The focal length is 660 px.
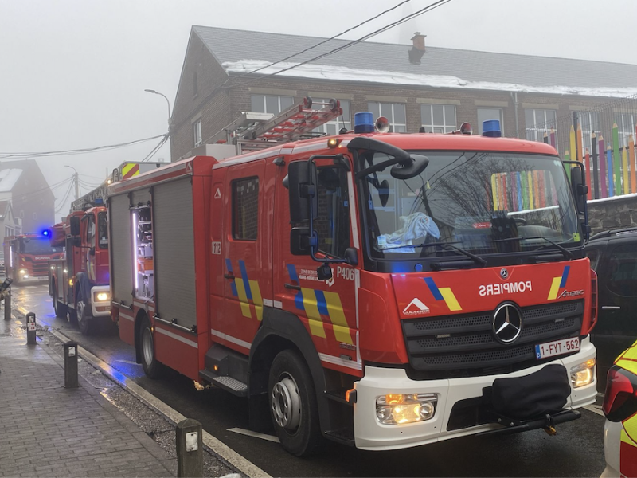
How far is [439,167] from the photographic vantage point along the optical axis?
4603 millimetres

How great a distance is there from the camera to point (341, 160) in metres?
4.55

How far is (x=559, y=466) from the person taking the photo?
478 cm

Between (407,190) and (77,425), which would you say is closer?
(407,190)

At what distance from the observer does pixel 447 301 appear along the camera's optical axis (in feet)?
13.9

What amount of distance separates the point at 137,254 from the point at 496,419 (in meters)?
5.79

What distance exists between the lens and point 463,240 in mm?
4444

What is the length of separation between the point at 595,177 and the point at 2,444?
10260 millimetres

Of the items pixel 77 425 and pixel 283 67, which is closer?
pixel 77 425

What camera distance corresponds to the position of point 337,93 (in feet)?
102

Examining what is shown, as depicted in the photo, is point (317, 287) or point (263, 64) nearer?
point (317, 287)

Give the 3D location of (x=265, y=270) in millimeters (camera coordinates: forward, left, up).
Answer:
(5580, 446, -266)

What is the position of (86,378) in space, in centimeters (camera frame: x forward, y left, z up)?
(908, 315, -190)

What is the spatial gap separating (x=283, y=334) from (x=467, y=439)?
184 centimetres

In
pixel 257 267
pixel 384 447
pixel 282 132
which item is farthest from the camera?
pixel 282 132

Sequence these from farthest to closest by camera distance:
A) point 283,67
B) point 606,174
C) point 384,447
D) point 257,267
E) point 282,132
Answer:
1. point 283,67
2. point 606,174
3. point 282,132
4. point 257,267
5. point 384,447

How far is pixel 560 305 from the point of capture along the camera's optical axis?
4.72m

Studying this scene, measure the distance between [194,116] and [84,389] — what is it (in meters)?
28.3

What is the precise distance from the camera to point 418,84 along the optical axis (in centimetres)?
3169

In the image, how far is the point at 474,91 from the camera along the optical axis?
32.7 metres

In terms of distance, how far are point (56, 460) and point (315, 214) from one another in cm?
300

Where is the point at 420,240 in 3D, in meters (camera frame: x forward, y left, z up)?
(4.36, -0.68, -0.01)

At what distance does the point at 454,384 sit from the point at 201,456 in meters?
1.77
